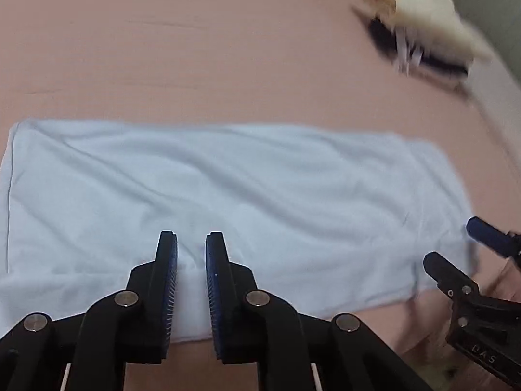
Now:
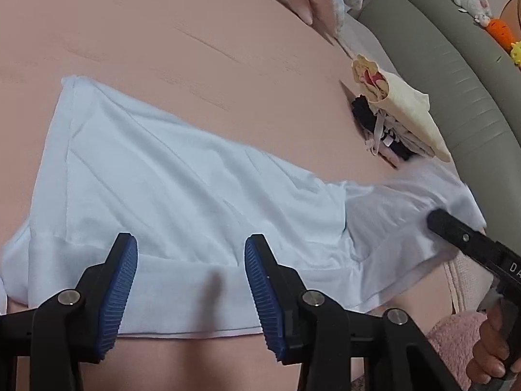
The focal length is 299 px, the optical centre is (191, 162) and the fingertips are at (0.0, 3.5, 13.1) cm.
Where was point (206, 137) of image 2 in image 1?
[153, 137]
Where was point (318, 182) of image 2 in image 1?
[311, 147]
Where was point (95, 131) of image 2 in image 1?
[34, 171]
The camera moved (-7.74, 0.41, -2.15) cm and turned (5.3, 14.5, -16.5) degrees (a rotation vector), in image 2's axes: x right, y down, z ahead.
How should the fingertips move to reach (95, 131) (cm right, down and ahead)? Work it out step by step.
Same point in image 1: (34, 171)
Lens distortion: significant, but it mostly cancels in the depth
Corrected for the turn = (34, 171) rotated by (-5.3, -14.5, 16.5) degrees = (-78, 137)
Shift in x = -78 - 95 = -173 px
Pixels from centre = -78 - 191 = -269 px
Depth = (focal length * move right - pixels from centre * move ahead) / shift = (299 * (-7.74) - (-269) * (-2.15)) / (-173) = (-2314.26 - 578.35) / (-173) = -2892.61 / (-173) = 16.7 cm
Right of the camera ~ -5.6 cm
Down from the camera ~ -1.8 cm
From the fingertips = (right, down, depth) - fingertips = (-5.6, -1.8, 16.7) - (0.0, 3.5, 13.1) = (-5.6, -5.3, 3.6) cm
Between the fingers? no
